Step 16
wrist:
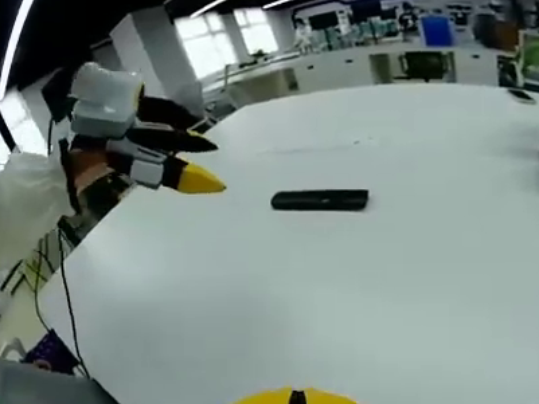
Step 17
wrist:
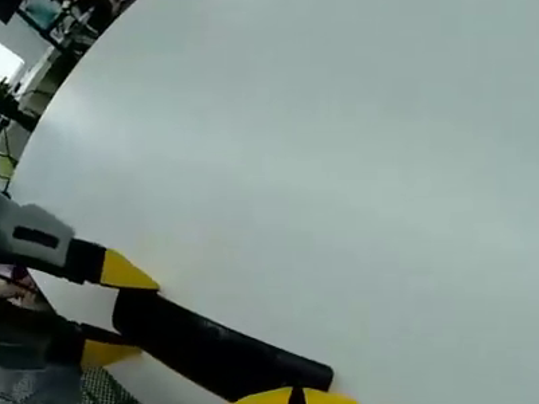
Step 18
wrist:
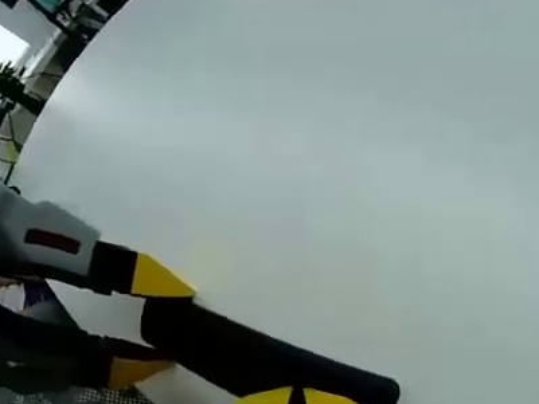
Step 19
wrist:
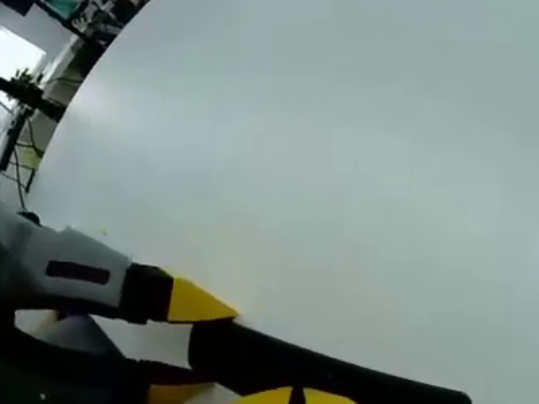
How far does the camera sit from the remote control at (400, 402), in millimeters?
94 mm
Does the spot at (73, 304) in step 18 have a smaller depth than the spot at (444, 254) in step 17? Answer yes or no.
No
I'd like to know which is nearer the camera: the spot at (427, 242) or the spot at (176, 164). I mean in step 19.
The spot at (427, 242)
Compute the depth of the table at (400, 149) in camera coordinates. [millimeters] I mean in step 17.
152 mm
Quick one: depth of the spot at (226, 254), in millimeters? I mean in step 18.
163 mm
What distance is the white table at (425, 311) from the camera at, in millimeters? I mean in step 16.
220 mm
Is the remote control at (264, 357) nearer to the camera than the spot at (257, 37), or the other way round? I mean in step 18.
The remote control at (264, 357)
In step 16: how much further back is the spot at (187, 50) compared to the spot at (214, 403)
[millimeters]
3684 mm
